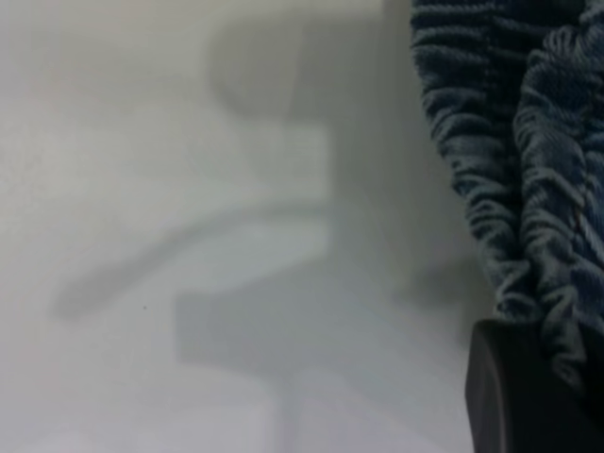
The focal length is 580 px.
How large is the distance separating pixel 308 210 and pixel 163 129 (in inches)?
1.78

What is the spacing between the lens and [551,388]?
0.099m

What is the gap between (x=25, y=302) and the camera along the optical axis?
0.163 metres

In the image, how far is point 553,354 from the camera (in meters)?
0.111

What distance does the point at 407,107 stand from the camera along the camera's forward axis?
157 millimetres

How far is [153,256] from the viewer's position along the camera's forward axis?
162 millimetres

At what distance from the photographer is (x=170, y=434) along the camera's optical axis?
165 millimetres

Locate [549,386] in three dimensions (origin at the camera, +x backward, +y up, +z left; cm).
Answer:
(-9.9, -2.6, -4.1)

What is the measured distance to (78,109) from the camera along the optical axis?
0.520ft

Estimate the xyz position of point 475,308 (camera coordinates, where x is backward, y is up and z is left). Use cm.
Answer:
(-16.1, -2.1, -4.6)

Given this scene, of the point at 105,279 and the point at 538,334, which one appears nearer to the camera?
the point at 538,334

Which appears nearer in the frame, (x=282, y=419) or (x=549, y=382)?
(x=549, y=382)

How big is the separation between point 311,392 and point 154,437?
0.046 m

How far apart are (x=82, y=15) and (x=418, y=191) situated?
0.102m

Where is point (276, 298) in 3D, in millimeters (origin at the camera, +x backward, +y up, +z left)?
(-162, -18, 9)

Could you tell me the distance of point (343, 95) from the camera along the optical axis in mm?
157

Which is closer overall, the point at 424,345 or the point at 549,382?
the point at 549,382

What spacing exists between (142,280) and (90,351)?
2.5 centimetres

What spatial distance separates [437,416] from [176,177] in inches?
3.89

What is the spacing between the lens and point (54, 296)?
0.534 feet

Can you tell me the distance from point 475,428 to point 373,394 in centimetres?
4.5
